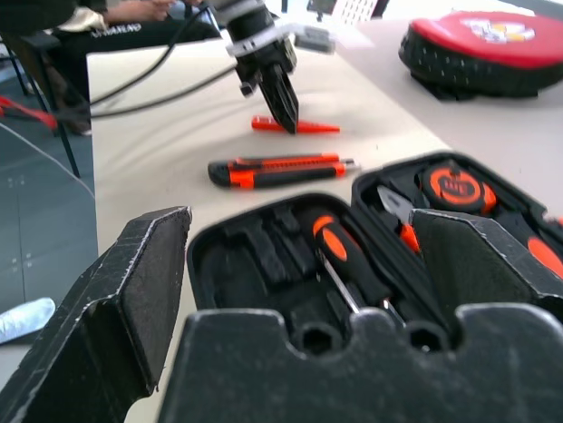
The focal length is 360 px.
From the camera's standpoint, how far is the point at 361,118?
0.45 meters

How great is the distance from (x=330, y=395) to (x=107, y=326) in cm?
3.8

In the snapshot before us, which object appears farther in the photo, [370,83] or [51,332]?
[370,83]

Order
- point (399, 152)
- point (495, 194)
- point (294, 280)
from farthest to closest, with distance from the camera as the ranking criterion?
1. point (399, 152)
2. point (495, 194)
3. point (294, 280)

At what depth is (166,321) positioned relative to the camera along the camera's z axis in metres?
0.08

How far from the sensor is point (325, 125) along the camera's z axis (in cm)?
42.9

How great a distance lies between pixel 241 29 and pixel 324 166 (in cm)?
15.5

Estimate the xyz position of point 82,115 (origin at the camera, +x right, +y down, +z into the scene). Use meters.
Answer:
(-0.248, -0.120, 0.445)

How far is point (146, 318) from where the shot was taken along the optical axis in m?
0.07

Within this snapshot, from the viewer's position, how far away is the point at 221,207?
1.106 feet

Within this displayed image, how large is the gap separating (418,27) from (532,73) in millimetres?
158

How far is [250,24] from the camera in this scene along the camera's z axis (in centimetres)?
34.3

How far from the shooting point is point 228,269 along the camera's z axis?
278 mm

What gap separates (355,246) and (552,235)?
0.16 m

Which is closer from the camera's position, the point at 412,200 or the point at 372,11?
the point at 412,200

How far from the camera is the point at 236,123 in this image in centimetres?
43.8

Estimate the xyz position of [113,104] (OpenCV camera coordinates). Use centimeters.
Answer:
(-21.5, -13.8, 46.0)

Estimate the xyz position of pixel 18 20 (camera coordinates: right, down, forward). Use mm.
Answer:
(-184, -134, 249)

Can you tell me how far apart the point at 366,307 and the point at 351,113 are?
292 mm

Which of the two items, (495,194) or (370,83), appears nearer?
(495,194)

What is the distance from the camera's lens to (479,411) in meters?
0.04

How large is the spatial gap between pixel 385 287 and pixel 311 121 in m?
0.26

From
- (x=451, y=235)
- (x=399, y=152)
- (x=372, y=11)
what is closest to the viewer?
(x=451, y=235)
